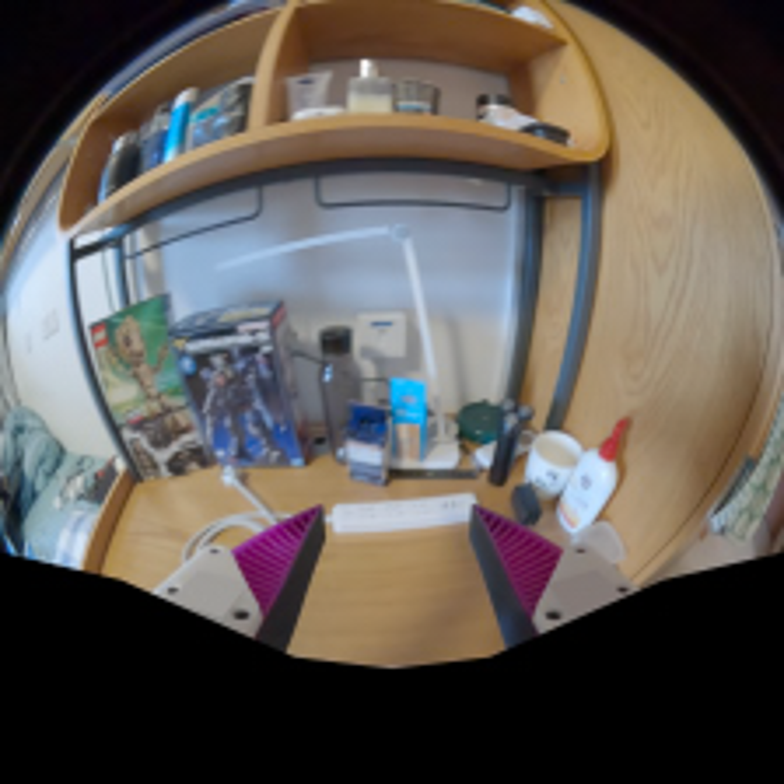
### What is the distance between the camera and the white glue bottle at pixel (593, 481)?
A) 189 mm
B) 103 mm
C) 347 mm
C

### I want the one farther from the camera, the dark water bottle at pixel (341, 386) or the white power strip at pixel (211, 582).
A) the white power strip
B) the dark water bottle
B

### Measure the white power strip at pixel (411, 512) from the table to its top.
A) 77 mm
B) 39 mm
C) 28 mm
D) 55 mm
C

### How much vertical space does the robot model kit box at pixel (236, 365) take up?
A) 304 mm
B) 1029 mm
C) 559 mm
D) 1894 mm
A

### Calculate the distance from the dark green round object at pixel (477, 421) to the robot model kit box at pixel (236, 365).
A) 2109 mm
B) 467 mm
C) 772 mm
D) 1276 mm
B

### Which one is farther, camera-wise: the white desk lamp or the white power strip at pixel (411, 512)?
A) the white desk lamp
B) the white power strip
A

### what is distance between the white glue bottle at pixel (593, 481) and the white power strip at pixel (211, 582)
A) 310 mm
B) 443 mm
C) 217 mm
B

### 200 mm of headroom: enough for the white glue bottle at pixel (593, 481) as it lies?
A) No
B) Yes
B

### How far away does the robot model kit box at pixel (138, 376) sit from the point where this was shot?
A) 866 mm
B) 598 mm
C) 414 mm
C

